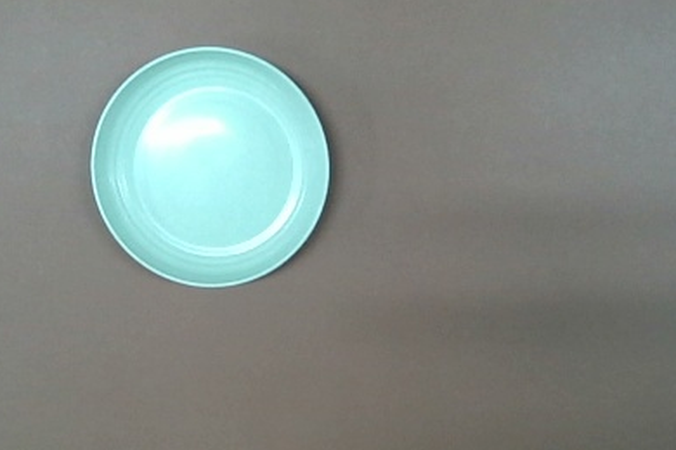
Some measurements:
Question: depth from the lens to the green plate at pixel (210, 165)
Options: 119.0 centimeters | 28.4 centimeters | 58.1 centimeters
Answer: 58.1 centimeters

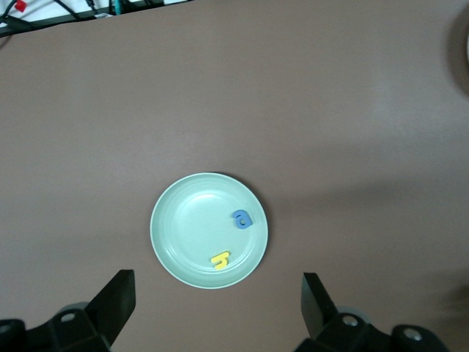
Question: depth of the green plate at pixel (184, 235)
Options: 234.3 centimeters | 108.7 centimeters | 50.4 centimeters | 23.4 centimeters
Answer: 50.4 centimeters

